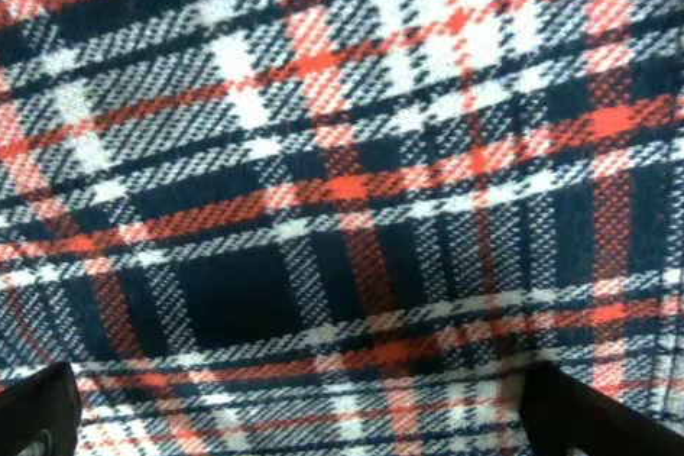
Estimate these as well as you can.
Input: How far the fingers are from the plaid?
A) 4 centimeters B) 2 centimeters C) 3 centimeters
Output: A
